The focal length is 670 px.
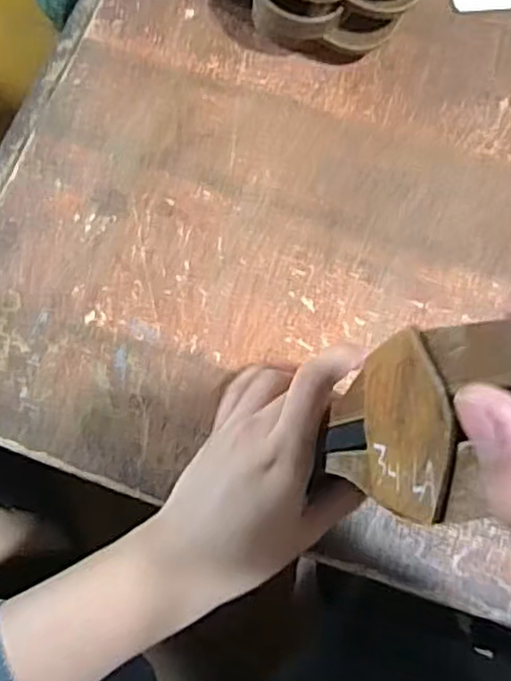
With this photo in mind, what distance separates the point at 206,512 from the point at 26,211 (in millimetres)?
223

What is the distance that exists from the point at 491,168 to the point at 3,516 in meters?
0.413

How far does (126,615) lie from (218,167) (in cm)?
27.3

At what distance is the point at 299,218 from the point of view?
43.7cm

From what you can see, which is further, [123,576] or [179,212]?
[179,212]

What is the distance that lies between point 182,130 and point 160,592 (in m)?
0.286

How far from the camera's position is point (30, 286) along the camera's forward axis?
0.410 metres

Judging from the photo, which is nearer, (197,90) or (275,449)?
(275,449)

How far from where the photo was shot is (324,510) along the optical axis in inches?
14.15

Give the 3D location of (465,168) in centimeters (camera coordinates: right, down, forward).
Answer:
(13.8, -11.6, 45.8)

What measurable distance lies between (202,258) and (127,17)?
0.193 metres

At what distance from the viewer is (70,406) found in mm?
394

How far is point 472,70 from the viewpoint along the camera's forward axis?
1.562 ft

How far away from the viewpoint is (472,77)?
0.475 meters

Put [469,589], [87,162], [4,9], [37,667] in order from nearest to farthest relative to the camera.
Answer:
[37,667]
[469,589]
[87,162]
[4,9]

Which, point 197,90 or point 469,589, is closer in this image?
point 469,589

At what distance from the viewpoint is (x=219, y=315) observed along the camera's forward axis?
16.38 inches

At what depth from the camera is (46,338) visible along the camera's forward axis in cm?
40.3

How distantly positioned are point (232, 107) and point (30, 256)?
170 millimetres

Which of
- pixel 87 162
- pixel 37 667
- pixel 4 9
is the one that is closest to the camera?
pixel 37 667

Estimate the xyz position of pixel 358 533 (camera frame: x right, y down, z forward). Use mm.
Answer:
(56, 106, 395)

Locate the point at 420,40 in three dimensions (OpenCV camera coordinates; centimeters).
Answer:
(11.7, -21.6, 48.0)

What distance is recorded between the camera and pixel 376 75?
0.469 meters
